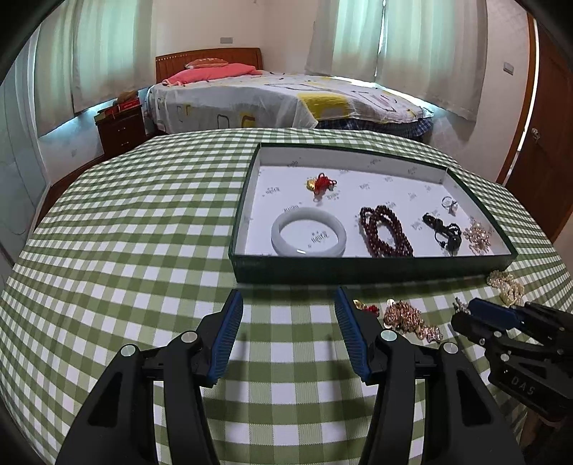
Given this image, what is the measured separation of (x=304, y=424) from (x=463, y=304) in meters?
0.17

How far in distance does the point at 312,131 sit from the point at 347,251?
1.306 feet

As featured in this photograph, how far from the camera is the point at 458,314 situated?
0.425 ft

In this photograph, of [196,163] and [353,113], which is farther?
[353,113]

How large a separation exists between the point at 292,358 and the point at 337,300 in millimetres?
52

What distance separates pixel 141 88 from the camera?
138.1 centimetres

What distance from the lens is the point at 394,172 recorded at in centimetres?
31.3

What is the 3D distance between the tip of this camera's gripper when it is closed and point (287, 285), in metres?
0.04

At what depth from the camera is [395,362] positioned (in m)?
0.06

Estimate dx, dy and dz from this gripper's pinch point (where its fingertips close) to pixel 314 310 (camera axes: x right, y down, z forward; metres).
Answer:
(0.018, 0.017, 0.023)

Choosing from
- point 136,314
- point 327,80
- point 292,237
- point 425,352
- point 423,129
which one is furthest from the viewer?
point 327,80

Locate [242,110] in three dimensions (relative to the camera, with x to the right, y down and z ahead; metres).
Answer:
(-0.165, -0.454, 0.669)

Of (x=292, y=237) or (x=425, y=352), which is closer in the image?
(x=425, y=352)

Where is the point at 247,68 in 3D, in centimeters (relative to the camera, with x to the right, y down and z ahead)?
(-42.0, -172.0, 168.9)

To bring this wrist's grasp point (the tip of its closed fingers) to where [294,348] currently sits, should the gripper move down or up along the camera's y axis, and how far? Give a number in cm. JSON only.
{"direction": "down", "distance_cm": 3.7}

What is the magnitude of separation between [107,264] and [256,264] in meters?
0.16

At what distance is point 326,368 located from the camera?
123 millimetres

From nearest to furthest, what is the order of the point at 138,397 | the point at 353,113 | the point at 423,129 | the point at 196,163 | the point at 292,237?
the point at 138,397
the point at 292,237
the point at 196,163
the point at 353,113
the point at 423,129

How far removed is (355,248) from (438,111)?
70.45 inches

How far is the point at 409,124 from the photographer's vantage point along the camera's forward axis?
1.06 metres

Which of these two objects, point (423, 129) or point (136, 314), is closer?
point (136, 314)

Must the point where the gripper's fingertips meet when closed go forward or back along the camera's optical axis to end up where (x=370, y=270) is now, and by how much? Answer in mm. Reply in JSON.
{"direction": "forward", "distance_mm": 25}

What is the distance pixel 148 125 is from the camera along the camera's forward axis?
5.363ft

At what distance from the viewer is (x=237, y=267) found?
149mm

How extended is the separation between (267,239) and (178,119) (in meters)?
1.36

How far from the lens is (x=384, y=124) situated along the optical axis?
84.6 centimetres

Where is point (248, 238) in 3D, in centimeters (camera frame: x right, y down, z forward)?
(-3.7, -0.1, 20.0)
